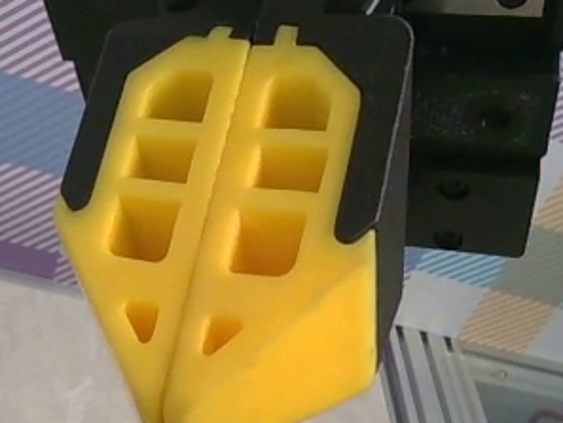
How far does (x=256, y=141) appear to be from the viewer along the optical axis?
11.3 cm

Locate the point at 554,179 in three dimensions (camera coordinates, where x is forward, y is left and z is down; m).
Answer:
(0.722, -0.261, -0.030)

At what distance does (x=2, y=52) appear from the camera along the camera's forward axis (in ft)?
2.054

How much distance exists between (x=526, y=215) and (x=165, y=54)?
0.271 ft

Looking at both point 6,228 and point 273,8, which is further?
point 6,228

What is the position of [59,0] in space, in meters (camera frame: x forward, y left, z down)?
(0.151, 0.044, -0.042)

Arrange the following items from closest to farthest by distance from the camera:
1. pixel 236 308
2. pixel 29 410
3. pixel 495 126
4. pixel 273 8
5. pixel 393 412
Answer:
pixel 236 308 → pixel 273 8 → pixel 495 126 → pixel 29 410 → pixel 393 412

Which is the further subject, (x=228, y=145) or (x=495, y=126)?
(x=495, y=126)

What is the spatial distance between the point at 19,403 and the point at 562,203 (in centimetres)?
53.3

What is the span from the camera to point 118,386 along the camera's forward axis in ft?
1.993

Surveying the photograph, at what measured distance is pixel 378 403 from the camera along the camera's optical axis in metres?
0.702

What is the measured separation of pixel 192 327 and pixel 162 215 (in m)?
0.020

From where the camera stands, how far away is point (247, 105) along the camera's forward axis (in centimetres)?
11.7

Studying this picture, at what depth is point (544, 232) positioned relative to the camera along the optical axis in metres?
0.757

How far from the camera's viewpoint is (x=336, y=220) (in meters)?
0.105

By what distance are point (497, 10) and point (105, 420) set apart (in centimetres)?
51.0

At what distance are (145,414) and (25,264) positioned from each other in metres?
0.688

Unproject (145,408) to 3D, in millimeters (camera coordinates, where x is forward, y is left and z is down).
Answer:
(99, 19, 27)

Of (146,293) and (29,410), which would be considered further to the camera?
(29,410)

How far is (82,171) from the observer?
11.7 centimetres

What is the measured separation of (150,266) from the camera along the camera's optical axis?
0.107 m

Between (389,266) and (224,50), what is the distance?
0.044 meters

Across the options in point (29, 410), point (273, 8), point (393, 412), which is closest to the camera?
point (273, 8)
